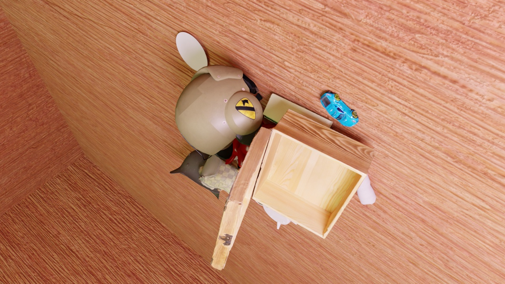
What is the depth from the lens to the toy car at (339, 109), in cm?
86.1
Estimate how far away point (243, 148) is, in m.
1.055
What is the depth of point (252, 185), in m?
1.362
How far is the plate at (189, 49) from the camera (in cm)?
112.7
